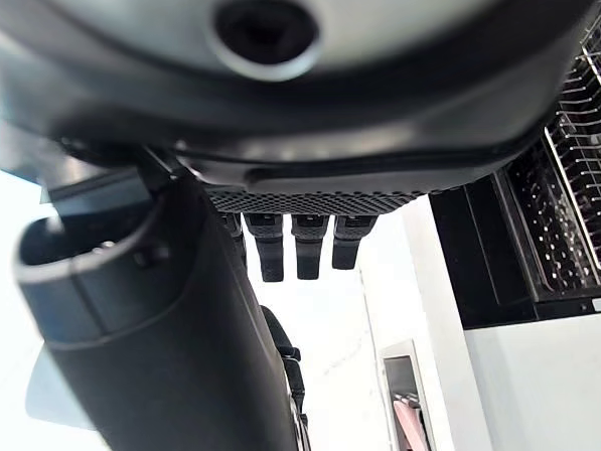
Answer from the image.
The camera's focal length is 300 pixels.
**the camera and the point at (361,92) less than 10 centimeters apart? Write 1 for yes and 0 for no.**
1

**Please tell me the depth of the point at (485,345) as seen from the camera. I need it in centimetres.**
32.8 centimeters

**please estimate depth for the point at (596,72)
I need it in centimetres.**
47.7 centimeters

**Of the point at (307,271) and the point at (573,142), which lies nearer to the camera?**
the point at (307,271)

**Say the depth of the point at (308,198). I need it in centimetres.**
8.6 centimeters

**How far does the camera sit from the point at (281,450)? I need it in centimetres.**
7.3 centimeters

